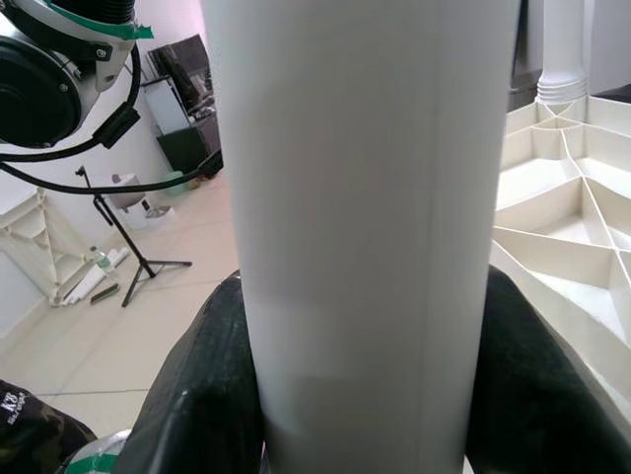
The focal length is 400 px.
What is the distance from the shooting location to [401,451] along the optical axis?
61mm

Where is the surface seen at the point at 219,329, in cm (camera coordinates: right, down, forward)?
(-1.5, 1.5, 6.3)

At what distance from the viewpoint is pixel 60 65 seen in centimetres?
22.1

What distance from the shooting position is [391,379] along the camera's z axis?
5.7 cm

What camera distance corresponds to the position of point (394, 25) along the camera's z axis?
0.049 m

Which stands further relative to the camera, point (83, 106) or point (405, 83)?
point (83, 106)

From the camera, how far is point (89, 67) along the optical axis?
0.745 ft

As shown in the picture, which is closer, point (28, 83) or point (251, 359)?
point (251, 359)

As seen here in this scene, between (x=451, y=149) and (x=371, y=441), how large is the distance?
0.147ft

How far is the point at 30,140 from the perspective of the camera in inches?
9.21

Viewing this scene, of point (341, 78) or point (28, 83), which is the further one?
point (28, 83)

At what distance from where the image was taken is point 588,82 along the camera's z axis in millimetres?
432

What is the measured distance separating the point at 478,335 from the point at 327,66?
45 millimetres

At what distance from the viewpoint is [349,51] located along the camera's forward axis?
0.166 ft

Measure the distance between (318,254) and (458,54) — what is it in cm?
3.2

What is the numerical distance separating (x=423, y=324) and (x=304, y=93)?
3.5 centimetres

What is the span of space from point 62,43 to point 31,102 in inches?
1.47

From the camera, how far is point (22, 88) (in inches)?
8.69

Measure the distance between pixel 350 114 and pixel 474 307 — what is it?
0.108ft

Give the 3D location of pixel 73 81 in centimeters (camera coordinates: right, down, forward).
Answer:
(-13.9, -8.7, 22.6)

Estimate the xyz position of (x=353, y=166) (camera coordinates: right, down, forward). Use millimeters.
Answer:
(5, -9, 55)
